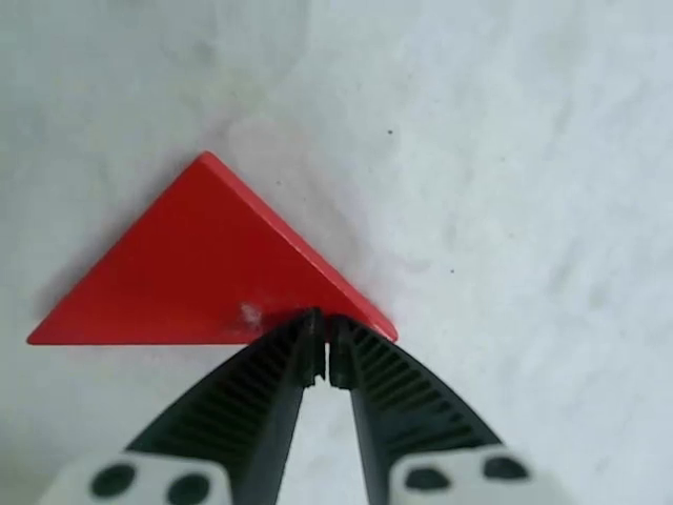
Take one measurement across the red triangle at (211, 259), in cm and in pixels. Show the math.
Physical size ≈ 5.0 cm
Opposite edges: (211, 154), (212, 343)
Size in the image = √((212 − 211)² + (343 − 154)²) = 189 px
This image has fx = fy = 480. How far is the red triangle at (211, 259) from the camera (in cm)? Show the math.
Distance = focal length × physical size / size in the image = 480 × 5.0 / 189 = 12.7 cm
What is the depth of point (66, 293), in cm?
12.7
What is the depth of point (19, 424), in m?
0.138
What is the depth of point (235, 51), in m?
0.110
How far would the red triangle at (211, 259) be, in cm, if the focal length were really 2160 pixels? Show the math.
Distance = focal length × physical size / size in the image = 2160 × 5.0 / 189 = 57.1 cm
